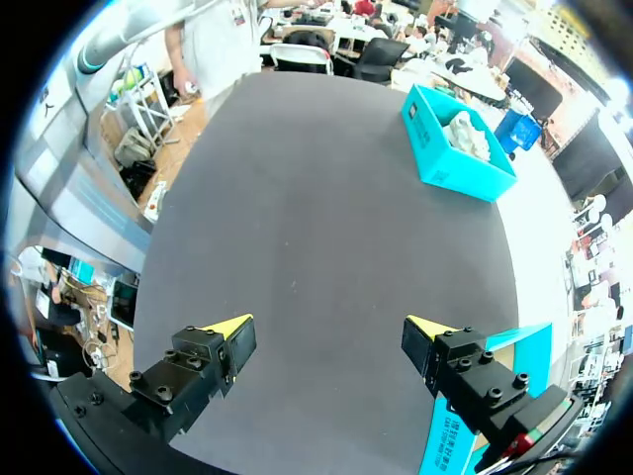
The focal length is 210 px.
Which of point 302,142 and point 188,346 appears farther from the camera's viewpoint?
point 302,142

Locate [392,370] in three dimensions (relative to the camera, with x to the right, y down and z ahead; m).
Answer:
(0.115, 0.236, 0.323)

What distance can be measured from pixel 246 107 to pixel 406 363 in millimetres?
828

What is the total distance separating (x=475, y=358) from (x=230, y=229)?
1.378 ft

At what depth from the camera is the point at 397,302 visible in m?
0.38

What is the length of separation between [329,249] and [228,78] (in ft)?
2.90

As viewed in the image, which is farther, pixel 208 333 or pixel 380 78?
pixel 380 78

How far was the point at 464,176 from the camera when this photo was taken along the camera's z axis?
44.9 centimetres

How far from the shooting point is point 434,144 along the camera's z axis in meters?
0.43

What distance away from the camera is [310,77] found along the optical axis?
0.67 metres

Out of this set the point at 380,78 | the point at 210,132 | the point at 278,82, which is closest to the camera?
the point at 210,132

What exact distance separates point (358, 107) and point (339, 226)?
1.572 feet

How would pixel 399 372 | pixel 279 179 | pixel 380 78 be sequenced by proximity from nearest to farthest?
pixel 399 372
pixel 279 179
pixel 380 78

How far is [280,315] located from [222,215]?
236mm

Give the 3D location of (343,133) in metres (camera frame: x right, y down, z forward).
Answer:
(0.038, -0.314, 0.533)

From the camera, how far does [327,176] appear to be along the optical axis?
46.3cm

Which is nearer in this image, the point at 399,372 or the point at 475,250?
the point at 399,372

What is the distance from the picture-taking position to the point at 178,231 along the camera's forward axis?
0.36 meters

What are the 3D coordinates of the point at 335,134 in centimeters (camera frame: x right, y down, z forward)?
(1.5, -30.6, 52.7)

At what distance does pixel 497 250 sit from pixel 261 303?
62.9 cm

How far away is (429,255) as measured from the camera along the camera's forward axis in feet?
1.39

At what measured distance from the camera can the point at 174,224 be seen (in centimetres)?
36.7

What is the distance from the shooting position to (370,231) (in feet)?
1.39
